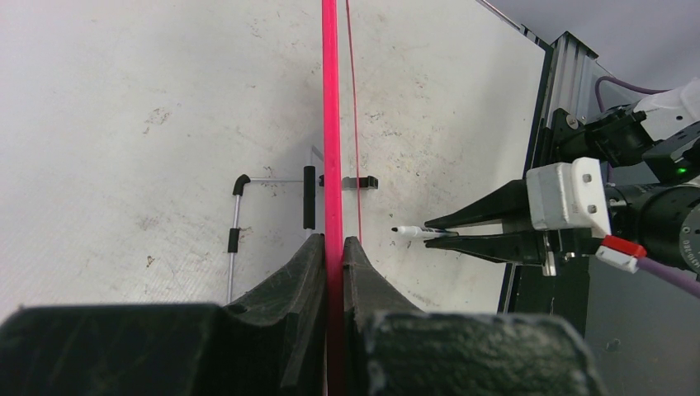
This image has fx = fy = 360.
Prompt: what depth is point (605, 89) at
Response: 74.0 cm.

Prompt: Okay, point (360, 37) versus point (26, 147): which one's closer to the camera?
Response: Point (26, 147).

Prompt: What's the depth of point (367, 42) in this frame?
Response: 53.6 cm.

Prompt: Which is closest to the camera between point (198, 135) and point (442, 138)?
Response: Point (198, 135).

Prompt: how far away is point (605, 89) from point (360, 37)
Response: 56.1 cm.

Prompt: Camera-to-point (522, 25) range?
Response: 72.4 cm.

